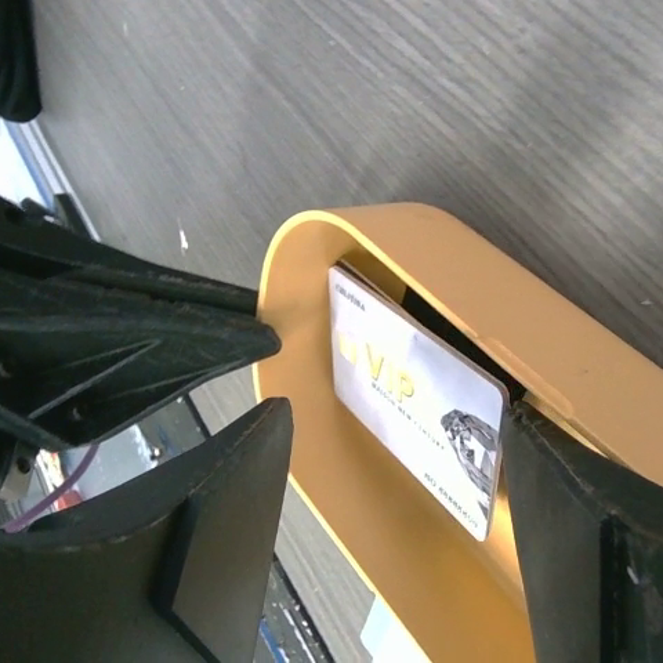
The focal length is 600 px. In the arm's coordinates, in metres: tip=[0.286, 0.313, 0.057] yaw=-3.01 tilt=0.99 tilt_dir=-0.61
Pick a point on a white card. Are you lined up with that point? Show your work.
White card: at (417, 392)
Where the gripper would land, going straight down: (451, 391)
Offset right in the image ≈ -0.015 m
Offset up in the image ≈ -0.005 m
Image right, in the arm's axes = (cos(yaw), sin(yaw)) = (cos(-3.01), sin(-3.01)) = (-0.991, -0.131)
Image up, in the arm's axes = (-sin(yaw), cos(yaw)) = (0.131, -0.991)
Move = offset right × image right + offset up × image up = -0.015 × (-0.991, -0.131) + (-0.005) × (0.131, -0.991) = (0.014, 0.007) m
New position = tip + move = (0.286, 0.313) + (0.014, 0.007) = (0.300, 0.320) m
Distance to move = √(0.014² + 0.007²) = 0.016 m
Lined up (within 0.02 m)? 0.016 < 0.02, so yes
